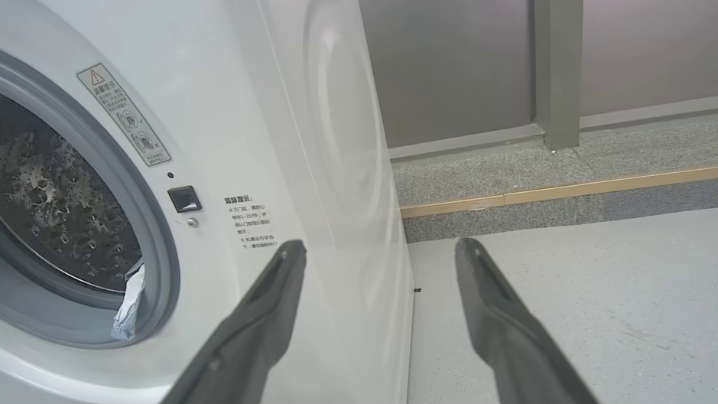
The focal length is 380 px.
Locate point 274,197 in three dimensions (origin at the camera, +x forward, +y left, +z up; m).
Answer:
(0.291, 0.064, 0.003)

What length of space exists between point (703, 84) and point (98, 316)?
152.5 cm

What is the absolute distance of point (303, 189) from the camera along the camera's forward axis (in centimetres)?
31.2

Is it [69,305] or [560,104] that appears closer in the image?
[69,305]

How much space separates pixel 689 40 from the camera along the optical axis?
966 millimetres

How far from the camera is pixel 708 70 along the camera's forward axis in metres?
0.999

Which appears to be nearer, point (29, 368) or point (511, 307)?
point (511, 307)

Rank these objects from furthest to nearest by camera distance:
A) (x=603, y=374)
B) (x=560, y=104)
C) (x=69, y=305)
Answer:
(x=560, y=104) > (x=603, y=374) > (x=69, y=305)

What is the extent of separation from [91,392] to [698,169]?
1.238m

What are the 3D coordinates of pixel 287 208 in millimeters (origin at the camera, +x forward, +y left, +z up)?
(295, 55, -5)

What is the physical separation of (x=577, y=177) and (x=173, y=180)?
946 millimetres

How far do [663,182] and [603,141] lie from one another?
248mm

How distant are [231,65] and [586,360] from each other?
2.264 feet

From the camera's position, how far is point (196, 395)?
6.5 cm

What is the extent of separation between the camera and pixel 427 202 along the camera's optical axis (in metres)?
1.014

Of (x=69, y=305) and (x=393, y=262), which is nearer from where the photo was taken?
(x=69, y=305)

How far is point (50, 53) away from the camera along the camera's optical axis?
28.2cm

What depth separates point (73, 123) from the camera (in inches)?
12.03

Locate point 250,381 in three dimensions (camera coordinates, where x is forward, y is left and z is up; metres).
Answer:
(0.075, 0.021, -0.035)

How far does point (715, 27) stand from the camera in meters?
0.939

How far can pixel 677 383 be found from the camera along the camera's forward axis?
1.760ft

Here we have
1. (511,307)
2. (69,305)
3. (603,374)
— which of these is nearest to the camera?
(511,307)

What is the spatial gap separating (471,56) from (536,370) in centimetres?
113.7
